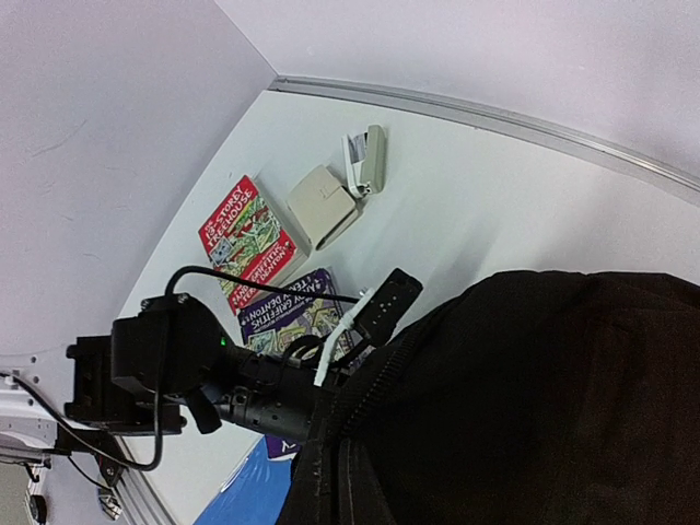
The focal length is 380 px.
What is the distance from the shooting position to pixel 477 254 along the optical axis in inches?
15.22

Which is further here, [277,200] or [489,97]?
[277,200]

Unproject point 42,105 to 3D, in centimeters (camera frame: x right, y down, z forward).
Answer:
(-48.5, -25.5, 43.8)

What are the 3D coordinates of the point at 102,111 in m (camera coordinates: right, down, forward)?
(-0.412, -0.262, 0.522)

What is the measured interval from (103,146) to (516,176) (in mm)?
648

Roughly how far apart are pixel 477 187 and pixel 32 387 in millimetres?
477

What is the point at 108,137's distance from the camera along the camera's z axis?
0.551 m

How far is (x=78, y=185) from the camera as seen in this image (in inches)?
21.34

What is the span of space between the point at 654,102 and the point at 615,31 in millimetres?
90

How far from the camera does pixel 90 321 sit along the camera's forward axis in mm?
651

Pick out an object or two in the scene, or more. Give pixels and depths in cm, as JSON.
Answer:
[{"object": "small beige box", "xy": [323, 205], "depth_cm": 48.7}]

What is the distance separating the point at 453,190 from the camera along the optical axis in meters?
0.429

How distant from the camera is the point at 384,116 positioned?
20.71 inches

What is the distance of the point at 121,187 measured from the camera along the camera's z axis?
1.995ft

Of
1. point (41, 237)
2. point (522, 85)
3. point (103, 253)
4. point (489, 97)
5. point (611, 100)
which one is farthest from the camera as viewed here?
point (103, 253)

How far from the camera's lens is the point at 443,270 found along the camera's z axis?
399 millimetres

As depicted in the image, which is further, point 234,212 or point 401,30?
point 234,212

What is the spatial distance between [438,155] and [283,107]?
338 millimetres
